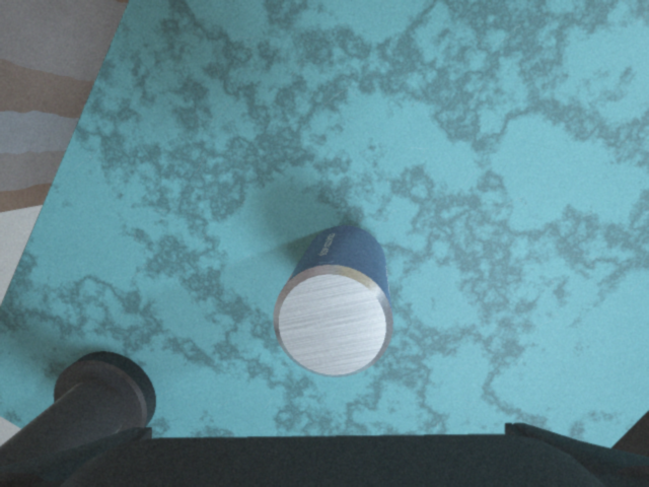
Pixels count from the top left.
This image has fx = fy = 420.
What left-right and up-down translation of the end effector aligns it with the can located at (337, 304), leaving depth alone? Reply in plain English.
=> Needs 0.5 centimetres right and 2.4 centimetres up to point at the can located at (337, 304).
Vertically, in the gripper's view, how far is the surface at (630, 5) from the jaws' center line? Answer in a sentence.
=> Moving 21.6 centimetres up aligns it.
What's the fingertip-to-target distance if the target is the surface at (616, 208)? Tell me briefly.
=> Approximately 29.5 centimetres.
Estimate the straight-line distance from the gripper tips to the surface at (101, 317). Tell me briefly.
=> 32.4 centimetres, roughly.
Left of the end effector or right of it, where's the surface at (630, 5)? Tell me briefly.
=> Confirmed: right.
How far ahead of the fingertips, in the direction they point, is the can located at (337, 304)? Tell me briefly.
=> Around 9.6 centimetres forward.
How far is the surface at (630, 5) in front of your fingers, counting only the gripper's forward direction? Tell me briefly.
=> 15.7 centimetres ahead.
